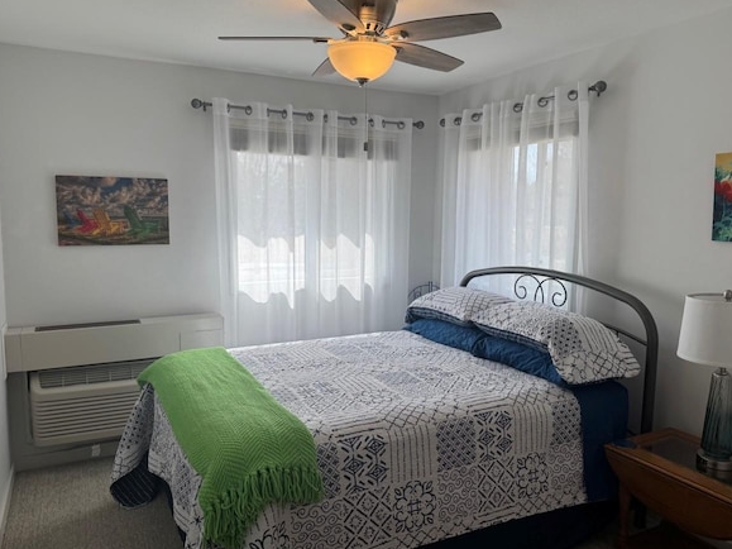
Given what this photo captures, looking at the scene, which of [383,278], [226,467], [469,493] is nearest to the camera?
[226,467]

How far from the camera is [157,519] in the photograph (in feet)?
9.47

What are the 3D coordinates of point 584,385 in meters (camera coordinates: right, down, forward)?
(1.02, 0.52, 2.62)

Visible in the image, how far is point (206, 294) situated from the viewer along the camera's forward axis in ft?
12.9

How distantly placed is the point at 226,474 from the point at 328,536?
45cm

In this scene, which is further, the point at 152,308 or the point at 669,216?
the point at 152,308

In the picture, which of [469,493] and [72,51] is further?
[72,51]

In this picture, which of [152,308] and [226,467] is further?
[152,308]

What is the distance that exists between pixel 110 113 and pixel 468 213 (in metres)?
2.48

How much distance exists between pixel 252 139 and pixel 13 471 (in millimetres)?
2494

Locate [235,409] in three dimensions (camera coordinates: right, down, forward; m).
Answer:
(-0.51, 0.52, 2.21)

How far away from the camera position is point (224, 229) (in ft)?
12.5

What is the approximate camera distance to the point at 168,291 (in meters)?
3.81

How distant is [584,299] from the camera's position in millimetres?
3289

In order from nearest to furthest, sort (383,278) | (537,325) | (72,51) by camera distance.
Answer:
(537,325) → (72,51) → (383,278)

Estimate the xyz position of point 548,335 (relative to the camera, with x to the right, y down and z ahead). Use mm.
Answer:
(874, 294, 2703)

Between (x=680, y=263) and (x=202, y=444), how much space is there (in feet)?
7.81

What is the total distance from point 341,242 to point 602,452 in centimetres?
235

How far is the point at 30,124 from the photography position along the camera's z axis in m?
3.38

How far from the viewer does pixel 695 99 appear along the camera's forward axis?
106 inches

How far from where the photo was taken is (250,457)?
190 centimetres

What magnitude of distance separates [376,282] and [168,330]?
1.59 m

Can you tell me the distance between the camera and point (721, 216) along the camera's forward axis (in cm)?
258
